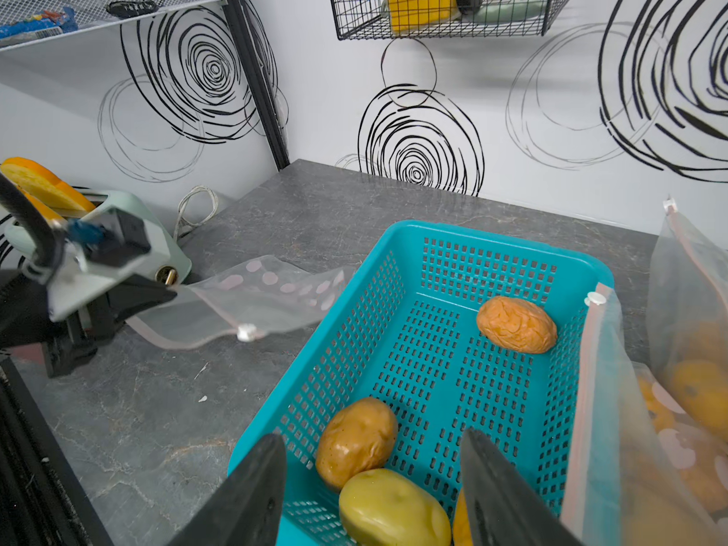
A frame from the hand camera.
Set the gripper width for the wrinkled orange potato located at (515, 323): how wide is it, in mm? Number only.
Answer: 58
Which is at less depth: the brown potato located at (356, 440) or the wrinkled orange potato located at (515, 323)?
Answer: brown potato
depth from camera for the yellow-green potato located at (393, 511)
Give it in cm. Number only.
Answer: 23.9
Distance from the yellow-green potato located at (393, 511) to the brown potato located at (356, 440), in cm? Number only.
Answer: 6.5
